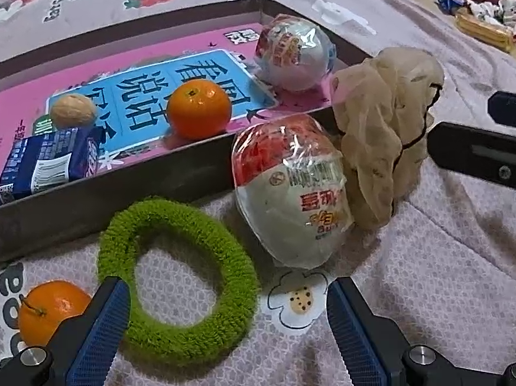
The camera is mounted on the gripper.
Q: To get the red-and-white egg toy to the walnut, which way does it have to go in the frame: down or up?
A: Up
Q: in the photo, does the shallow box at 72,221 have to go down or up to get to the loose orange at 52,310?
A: Down
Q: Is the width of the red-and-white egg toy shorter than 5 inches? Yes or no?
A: Yes
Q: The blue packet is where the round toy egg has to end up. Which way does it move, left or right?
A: Left
